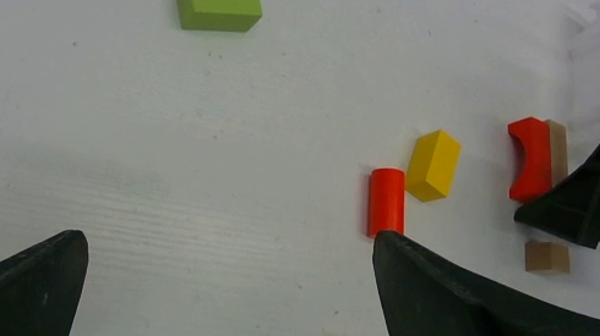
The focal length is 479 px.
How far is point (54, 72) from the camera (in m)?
0.267
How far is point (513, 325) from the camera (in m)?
0.073
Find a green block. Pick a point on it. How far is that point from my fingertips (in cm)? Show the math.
Where the fingertips would meet: at (225, 264), depth ≈ 14.8 cm
Green block: at (220, 5), depth ≈ 30.1 cm
Ahead = object depth − fingertip depth = 30.1 − 14.8 = 15.3 cm
Right of the fingertips ≈ -1.1 cm
Down from the fingertips ≈ -13.9 cm
Total distance = √(ahead² + right² + down²) = √(15.3² + (-1.1)² + (-13.9)²) = 20.7 cm
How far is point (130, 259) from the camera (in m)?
0.264
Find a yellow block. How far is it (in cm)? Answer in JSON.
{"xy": [434, 164], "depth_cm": 35.4}
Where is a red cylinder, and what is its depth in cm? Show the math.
Pixel: (387, 202)
Edges: (369, 203), (405, 203)
Size in pixels = 405 − 369 = 36 px
Real size ≈ 2.5 cm
Distance = focal length × real size ÷ size in pixels = 479 × 2.5 ÷ 36 = 33.3 cm
